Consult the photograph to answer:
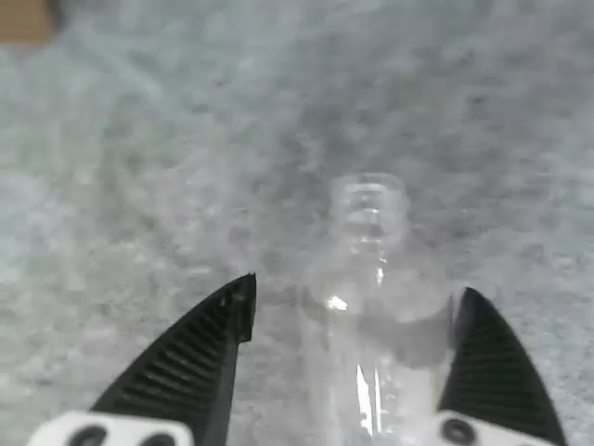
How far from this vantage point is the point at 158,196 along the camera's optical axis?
0.13 m

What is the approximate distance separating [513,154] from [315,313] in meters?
0.08

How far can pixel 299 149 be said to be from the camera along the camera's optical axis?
4.85 inches

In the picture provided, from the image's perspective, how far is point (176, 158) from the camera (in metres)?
0.12

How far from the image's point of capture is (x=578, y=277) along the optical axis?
0.430 feet

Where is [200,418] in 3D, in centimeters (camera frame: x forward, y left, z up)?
(7.9, 2.0, -3.6)

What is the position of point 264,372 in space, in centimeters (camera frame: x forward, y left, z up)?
(14.7, 1.4, -5.2)

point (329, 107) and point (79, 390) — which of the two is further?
point (79, 390)

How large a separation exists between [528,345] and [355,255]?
2.68 inches

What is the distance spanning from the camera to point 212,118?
122 mm

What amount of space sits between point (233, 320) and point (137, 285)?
0.05m

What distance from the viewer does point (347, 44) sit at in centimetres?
11.5

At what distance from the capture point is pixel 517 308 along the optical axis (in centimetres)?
13.6

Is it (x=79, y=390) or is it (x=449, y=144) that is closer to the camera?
(x=449, y=144)

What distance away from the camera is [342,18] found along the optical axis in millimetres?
114

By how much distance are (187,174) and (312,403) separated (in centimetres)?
9.3

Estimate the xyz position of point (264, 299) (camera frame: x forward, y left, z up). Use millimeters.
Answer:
(136, 14, -25)

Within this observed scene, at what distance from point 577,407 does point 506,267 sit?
66mm

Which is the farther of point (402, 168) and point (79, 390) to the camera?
point (79, 390)

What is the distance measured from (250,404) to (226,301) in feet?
0.20

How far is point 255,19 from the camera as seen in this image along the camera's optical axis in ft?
0.37
